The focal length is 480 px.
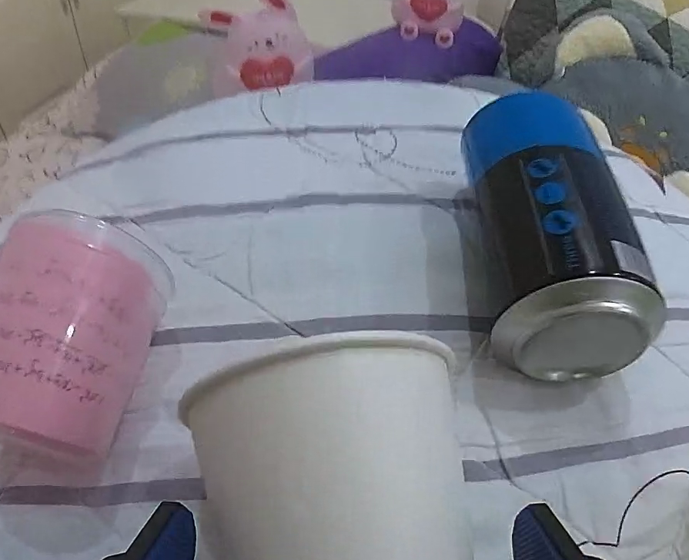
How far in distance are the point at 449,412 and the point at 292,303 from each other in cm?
9.1

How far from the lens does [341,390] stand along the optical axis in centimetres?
9.2

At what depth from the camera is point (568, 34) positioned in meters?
0.65

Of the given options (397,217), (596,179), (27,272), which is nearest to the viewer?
(27,272)

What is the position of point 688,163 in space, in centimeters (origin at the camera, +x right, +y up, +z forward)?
(49.4, 20.3, 55.3)

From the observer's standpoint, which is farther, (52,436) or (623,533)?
(623,533)

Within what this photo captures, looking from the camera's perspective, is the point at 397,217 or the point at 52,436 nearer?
the point at 52,436

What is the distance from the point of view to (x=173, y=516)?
95mm

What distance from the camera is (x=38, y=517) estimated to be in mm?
123

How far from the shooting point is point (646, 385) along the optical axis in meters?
0.17

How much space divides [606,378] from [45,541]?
0.715 feet

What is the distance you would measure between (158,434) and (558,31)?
2.793ft

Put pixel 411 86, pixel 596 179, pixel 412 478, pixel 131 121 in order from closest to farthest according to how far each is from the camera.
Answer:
1. pixel 412 478
2. pixel 596 179
3. pixel 411 86
4. pixel 131 121

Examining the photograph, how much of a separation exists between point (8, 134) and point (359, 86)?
1.70 metres

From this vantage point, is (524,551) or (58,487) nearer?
(524,551)

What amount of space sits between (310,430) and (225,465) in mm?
22

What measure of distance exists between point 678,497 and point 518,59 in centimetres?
81.2

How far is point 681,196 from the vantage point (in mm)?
255

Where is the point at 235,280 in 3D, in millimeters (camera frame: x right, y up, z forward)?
(-44, 1, 188)

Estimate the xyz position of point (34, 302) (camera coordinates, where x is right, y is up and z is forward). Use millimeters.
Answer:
(-90, -2, 118)

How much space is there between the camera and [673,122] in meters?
0.55

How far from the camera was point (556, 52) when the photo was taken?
0.66 meters

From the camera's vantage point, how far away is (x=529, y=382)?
16.5cm
